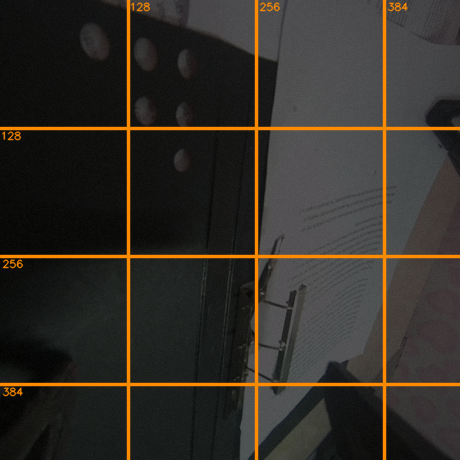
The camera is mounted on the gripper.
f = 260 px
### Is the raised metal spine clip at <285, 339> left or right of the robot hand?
right

